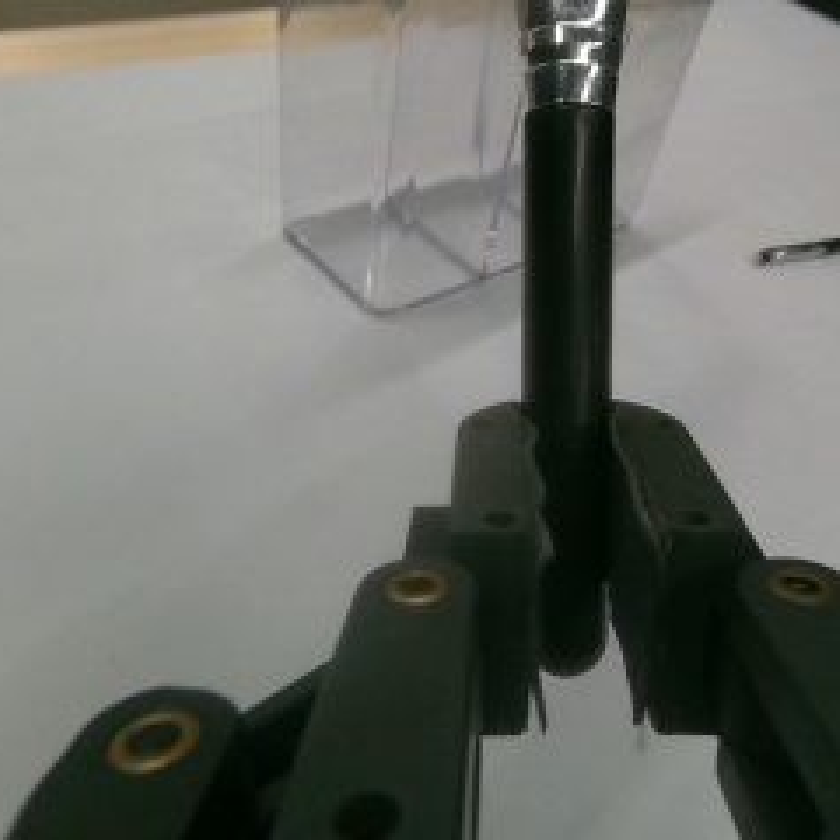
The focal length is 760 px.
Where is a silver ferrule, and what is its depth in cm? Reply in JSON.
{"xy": [572, 78], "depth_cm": 8.0}
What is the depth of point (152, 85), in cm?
30.8
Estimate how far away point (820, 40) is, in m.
0.529
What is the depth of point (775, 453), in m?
0.223
